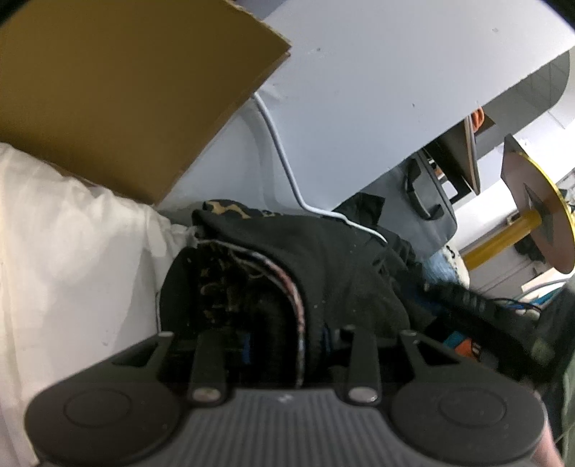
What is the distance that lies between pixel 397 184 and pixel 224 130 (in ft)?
1.457

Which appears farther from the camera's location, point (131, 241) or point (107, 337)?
point (131, 241)

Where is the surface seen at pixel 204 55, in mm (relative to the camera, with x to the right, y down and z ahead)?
(-53, -115, 137)

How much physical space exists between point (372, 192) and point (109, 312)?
0.531 metres

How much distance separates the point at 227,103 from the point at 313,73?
0.274ft

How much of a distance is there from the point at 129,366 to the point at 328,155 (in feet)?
0.875

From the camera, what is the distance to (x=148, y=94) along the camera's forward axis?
0.504 feet

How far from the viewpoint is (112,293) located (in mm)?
161

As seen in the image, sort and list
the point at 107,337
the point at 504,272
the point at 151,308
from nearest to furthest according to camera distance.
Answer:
1. the point at 107,337
2. the point at 151,308
3. the point at 504,272

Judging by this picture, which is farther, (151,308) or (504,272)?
(504,272)

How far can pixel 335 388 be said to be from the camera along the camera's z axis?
0.180 feet

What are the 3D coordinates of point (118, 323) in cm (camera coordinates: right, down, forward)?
(-12.1, 6.2, 15.4)

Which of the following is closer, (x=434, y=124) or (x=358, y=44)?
(x=358, y=44)

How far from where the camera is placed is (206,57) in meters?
0.139

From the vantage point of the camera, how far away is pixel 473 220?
1886mm

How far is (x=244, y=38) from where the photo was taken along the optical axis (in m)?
0.129

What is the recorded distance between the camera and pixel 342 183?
31.9cm

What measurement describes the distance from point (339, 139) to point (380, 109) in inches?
2.17

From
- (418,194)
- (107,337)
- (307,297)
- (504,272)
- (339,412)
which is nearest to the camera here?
(339,412)

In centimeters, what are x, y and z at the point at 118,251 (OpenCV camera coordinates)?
(-13.3, 1.2, 17.9)

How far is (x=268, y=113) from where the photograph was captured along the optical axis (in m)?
0.220

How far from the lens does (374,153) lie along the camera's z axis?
29.1cm

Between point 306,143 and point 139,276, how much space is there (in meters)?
0.200
